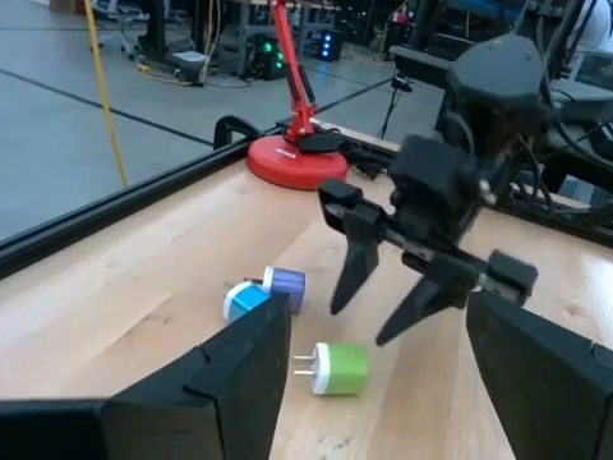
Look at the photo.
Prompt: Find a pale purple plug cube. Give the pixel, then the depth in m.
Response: (x=286, y=284), 0.34 m

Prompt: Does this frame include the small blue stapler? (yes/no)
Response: No.

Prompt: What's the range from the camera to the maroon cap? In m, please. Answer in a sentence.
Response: I'd need a view that shows the maroon cap, and this one doesn't.

